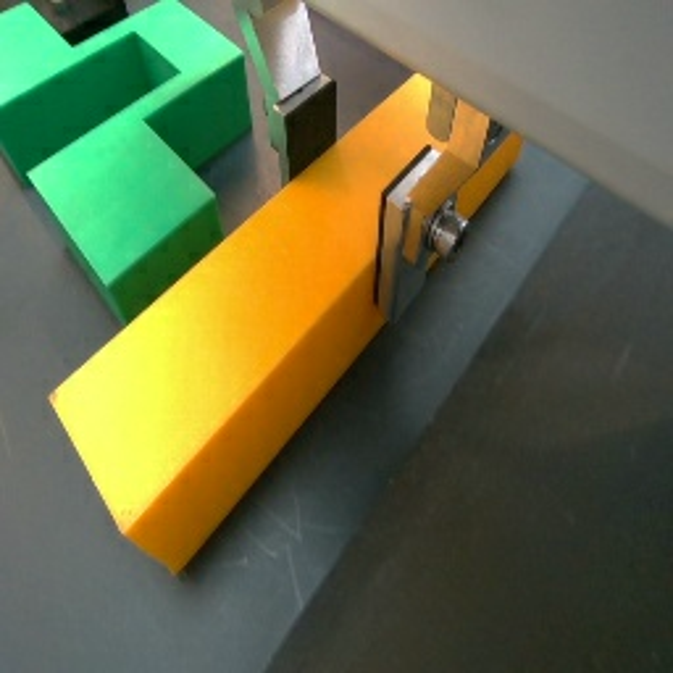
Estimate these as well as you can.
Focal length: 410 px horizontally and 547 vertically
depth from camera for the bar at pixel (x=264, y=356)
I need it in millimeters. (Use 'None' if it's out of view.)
106 mm from the camera.
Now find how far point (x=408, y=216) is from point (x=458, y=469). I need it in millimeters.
That's roughly 52 mm.
